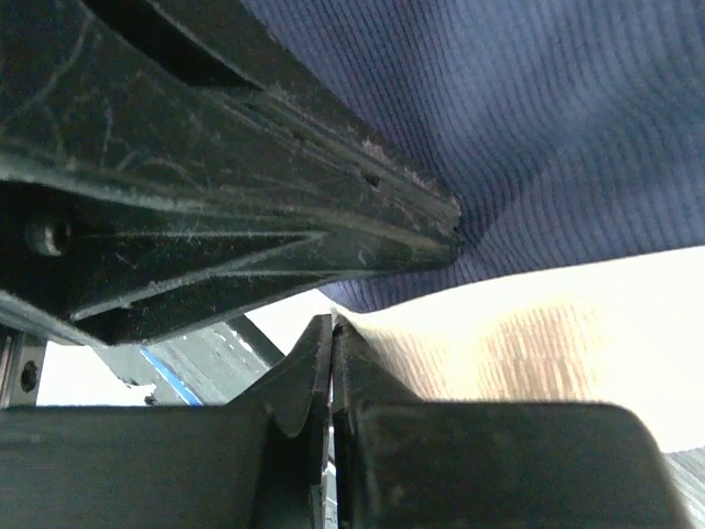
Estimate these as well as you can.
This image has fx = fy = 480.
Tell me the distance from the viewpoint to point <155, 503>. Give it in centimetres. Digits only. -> 3
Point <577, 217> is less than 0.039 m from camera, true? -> No
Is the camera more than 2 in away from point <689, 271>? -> Yes
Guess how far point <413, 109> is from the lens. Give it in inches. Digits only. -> 4
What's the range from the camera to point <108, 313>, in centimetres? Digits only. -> 10
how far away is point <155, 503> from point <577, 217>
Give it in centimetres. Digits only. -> 9
